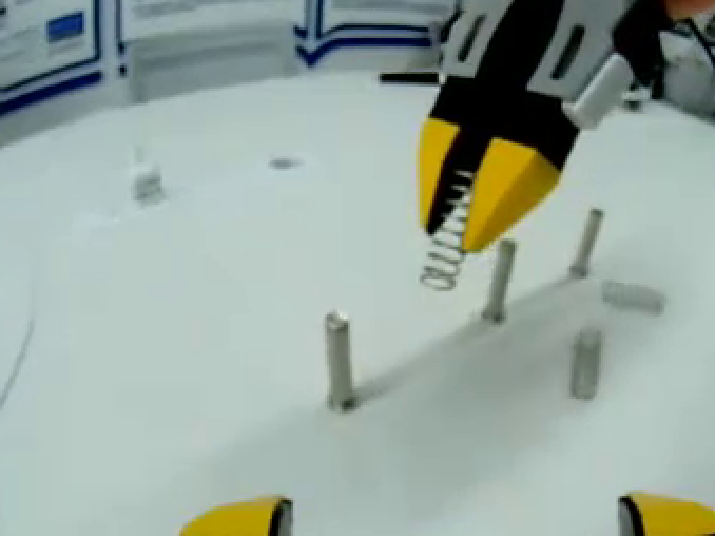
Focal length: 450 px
how far is it the spot at pixel <572, 391> to the pins seen at <338, 361>
Round it.
around 14 cm
Which lies at the greater depth: the spot at pixel <572, 391> or the spot at pixel <688, 524>?
the spot at pixel <572, 391>
Say which is nearer to the lens: the pins seen at <338, 361> or the spot at pixel <395, 62>.
the pins seen at <338, 361>
Which is nearest the camera out of the spot at pixel <595, 442> and the spot at pixel <614, 1>?
the spot at pixel <614, 1>
What's the z-distance of the spot at pixel <456, 486> from the camera? Round it.
around 19 cm
is the camera less than 40 cm away from the spot at pixel <245, 467>
yes
If you stretched a string from the spot at pixel <688, 524> straight to the spot at pixel <395, 62>, how long would it be? Round it.
around 271 cm
